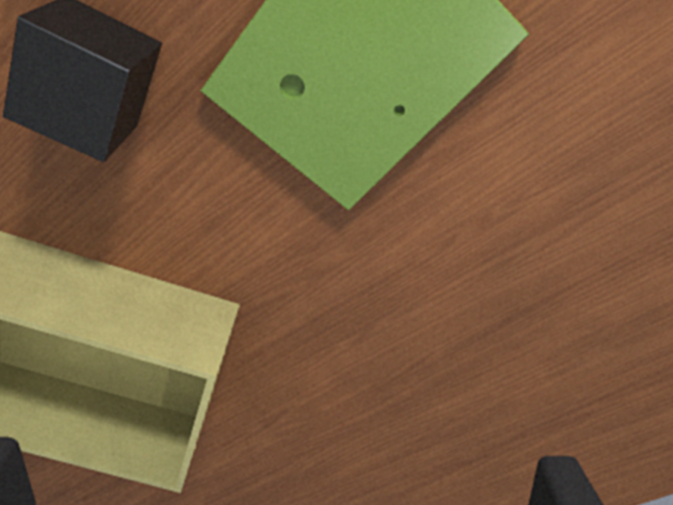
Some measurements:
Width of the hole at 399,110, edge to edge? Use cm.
0.5
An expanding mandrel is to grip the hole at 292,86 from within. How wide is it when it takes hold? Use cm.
1.2
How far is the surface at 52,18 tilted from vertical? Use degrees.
0
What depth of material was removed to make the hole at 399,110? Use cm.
0.4
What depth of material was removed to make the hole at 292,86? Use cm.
0.4
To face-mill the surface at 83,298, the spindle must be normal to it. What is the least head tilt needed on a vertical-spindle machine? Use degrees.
90
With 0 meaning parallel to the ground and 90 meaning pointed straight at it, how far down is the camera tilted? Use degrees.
57
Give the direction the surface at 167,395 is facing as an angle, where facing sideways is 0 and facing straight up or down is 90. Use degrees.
90
